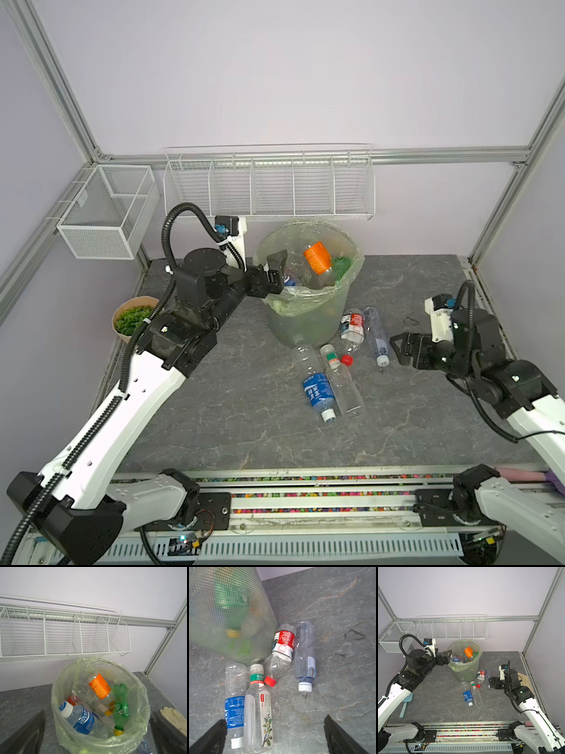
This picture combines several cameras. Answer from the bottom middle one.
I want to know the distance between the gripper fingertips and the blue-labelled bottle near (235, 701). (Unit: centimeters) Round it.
~25 cm

